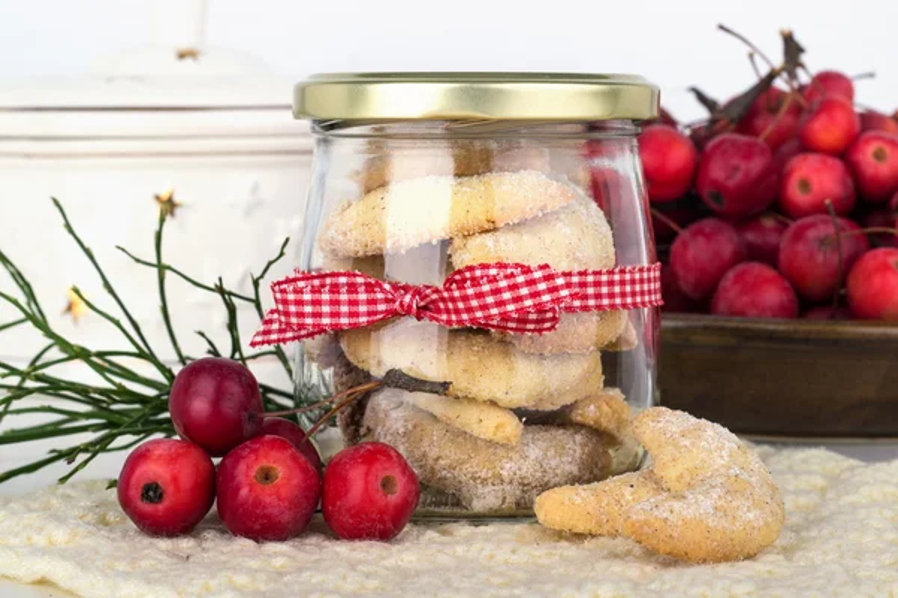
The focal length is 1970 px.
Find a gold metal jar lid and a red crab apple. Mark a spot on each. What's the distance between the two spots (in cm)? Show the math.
Gold metal jar lid: at (473, 97), depth ≈ 44.4 cm
Red crab apple: at (267, 489), depth ≈ 44.1 cm
Gap in the image plane ≈ 10.0 cm
Depth gap = 44.4 − 44.1 = 0.3 cm
Total distance = √(gap in the image plane² + depth gap²) = √(10.0² + 0.3²) = 10.0 cm
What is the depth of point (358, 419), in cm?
47.2
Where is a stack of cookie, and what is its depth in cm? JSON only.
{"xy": [485, 373], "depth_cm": 44.6}
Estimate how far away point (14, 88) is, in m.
0.600
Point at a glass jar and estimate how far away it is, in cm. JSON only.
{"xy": [467, 259], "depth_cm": 44.4}
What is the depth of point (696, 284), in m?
0.579
